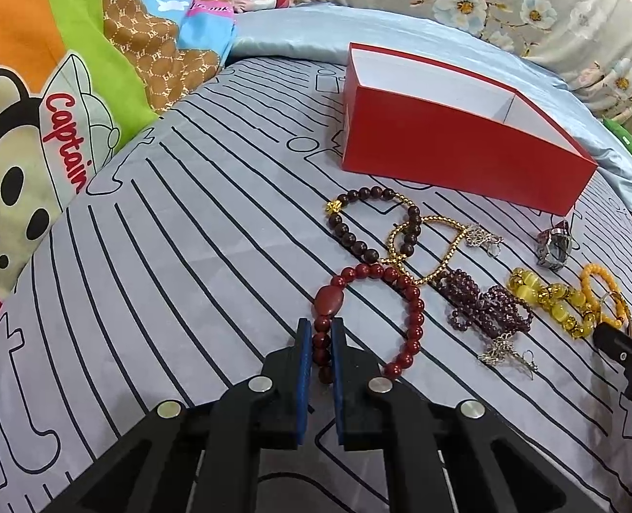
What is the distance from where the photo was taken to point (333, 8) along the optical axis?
776 millimetres

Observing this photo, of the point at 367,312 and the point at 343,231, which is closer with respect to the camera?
the point at 367,312

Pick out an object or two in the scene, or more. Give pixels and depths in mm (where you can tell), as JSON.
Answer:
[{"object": "box", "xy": [460, 152], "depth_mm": 185}, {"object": "red bracelet", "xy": [416, 319]}, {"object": "striped sheet", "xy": [164, 249], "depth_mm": 150}, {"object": "orange bracelet", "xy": [603, 293]}, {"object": "silver charms", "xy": [505, 350], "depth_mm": 129}]

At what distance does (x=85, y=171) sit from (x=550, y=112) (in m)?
0.701

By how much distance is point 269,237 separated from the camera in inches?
6.44

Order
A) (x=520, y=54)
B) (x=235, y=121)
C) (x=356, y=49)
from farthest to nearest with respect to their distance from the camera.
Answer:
1. (x=520, y=54)
2. (x=356, y=49)
3. (x=235, y=121)

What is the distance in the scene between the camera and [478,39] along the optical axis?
2.702 feet

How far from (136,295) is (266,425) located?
0.105 m

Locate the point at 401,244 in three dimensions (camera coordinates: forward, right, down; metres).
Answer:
(0.170, 0.050, -0.007)

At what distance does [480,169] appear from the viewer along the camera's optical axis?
193mm

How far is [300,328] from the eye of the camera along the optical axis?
11.4 cm

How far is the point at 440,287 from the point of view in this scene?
0.153m

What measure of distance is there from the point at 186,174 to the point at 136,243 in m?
0.066

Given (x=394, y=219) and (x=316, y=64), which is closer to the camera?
(x=394, y=219)

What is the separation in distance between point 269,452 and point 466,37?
51.18 inches

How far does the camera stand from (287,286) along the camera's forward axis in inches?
5.75

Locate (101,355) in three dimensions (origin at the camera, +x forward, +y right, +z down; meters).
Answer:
(0.107, -0.100, 0.047)

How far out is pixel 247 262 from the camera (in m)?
0.152
